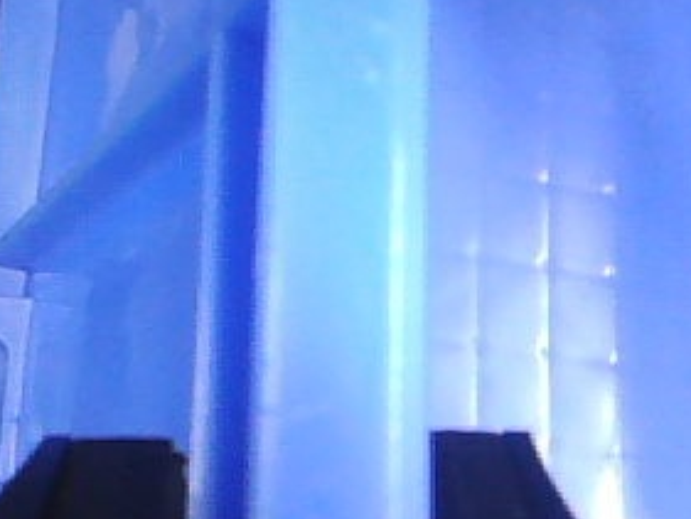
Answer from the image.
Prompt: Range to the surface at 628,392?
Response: 30.7cm

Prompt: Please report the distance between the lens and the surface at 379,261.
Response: 10.8cm

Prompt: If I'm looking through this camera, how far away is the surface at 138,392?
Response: 21.0cm

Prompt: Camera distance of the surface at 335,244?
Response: 10.8cm

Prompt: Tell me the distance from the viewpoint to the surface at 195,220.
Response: 18.9cm

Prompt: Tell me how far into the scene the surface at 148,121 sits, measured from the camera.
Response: 16.4cm

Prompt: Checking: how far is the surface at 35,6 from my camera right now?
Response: 26.5cm

